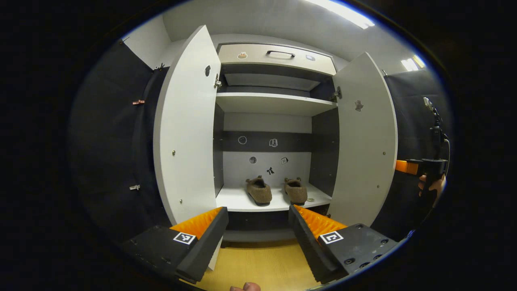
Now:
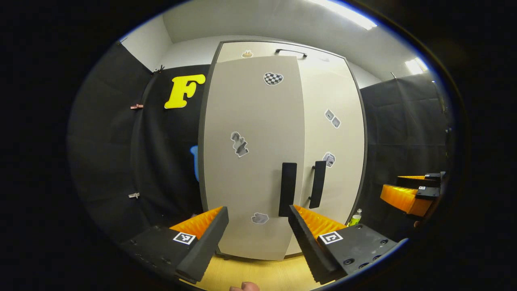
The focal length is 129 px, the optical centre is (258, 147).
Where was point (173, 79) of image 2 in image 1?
hidden
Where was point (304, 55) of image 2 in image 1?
[292, 55]
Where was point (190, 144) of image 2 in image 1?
hidden
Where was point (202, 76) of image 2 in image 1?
hidden
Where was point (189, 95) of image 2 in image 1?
hidden
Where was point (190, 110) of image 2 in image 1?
hidden
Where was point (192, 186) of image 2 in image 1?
hidden
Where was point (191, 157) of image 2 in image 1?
hidden
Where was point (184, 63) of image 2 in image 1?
hidden
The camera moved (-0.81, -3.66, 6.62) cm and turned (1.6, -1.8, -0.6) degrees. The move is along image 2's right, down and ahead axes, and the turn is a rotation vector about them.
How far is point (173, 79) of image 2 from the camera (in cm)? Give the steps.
Same point in image 1: hidden, so can't triangulate
Depth ~ 71.5 cm
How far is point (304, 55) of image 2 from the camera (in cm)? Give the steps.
Same point in image 1: (292, 55)
Lens distortion: too large to triangulate
Depth ~ 32.2 cm
